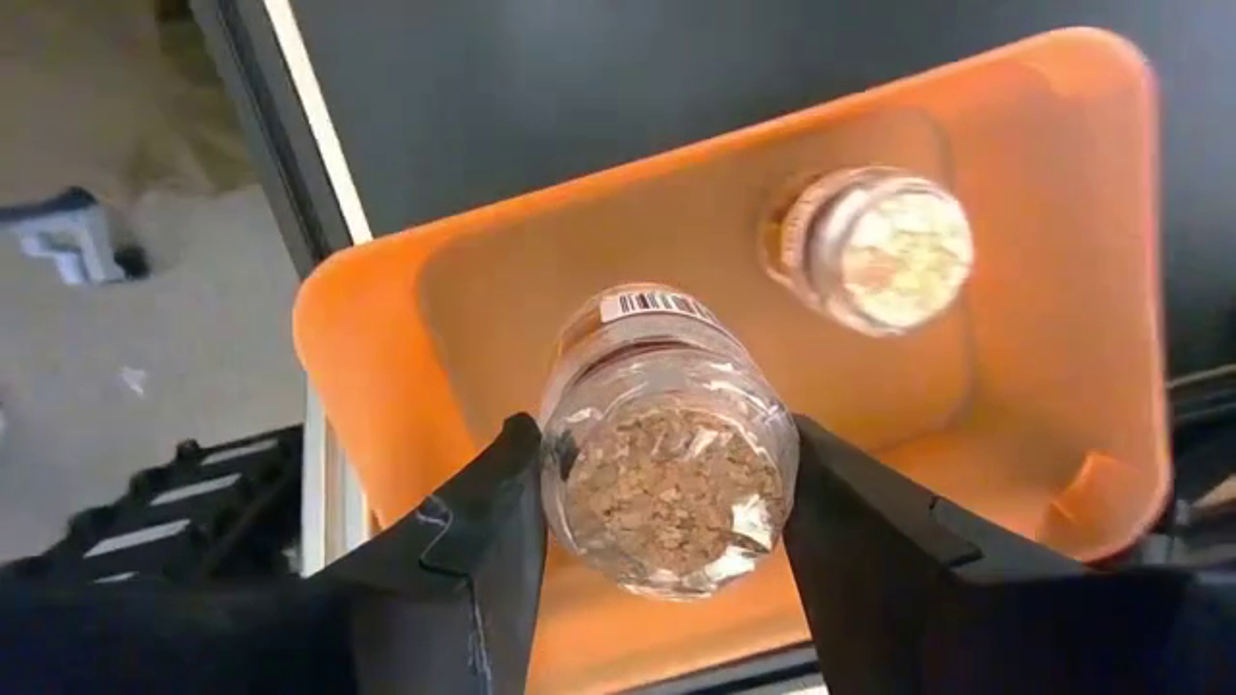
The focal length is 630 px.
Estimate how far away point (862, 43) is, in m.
0.181
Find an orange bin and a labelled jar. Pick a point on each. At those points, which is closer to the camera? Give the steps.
Orange bin: pixel (1001, 404), depth ≈ 19.9 cm
Labelled jar: pixel (667, 423), depth ≈ 8.4 cm
Compare the depths: 8.4 < 19.9
Answer: labelled jar
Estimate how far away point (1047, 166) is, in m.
0.161
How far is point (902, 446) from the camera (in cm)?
21.3
